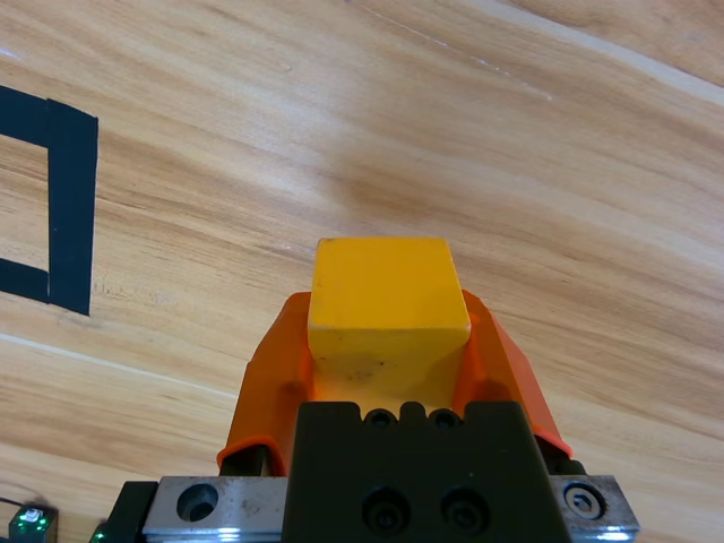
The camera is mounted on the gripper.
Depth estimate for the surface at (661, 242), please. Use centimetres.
19.7

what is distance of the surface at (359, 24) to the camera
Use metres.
0.158

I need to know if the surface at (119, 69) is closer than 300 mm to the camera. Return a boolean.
true

